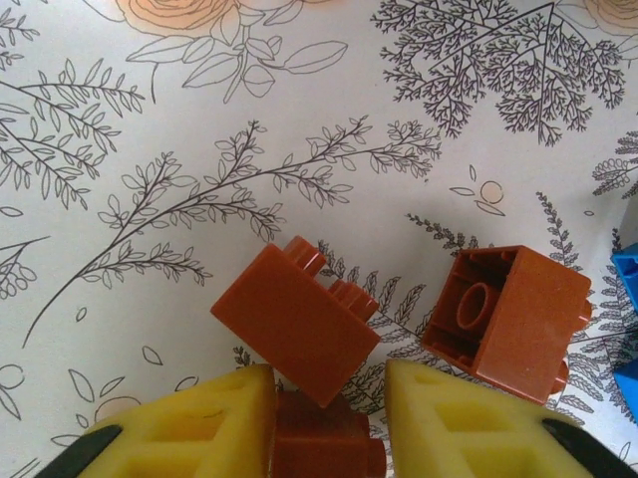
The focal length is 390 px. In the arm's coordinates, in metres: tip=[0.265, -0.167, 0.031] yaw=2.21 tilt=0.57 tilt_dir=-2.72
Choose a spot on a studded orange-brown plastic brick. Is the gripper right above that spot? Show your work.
Studded orange-brown plastic brick: at (309, 329)
Spot straight below the gripper: (329, 381)
Gap right in the picture ≈ -0.006 m
Gap up in the picture ≈ 0.015 m
Picture right, in the arm's axes = (cos(yaw), sin(yaw)) = (cos(2.21), sin(2.21)) = (-0.597, 0.803)
Picture up, in the arm's axes = (-sin(yaw), cos(yaw)) = (-0.803, -0.597)
Move = gap right × picture right + gap up × picture up = -0.006 × (-0.597, 0.803) + 0.015 × (-0.803, -0.597) = (-0.008, -0.014) m
New position = tip + move = (0.265, -0.167) + (-0.008, -0.014) = (0.257, -0.181) m
Distance to move = √((-0.008)² + (-0.014)²) = 0.016 m
Lined up (within 0.02 m)? 0.016 < 0.02, so yes
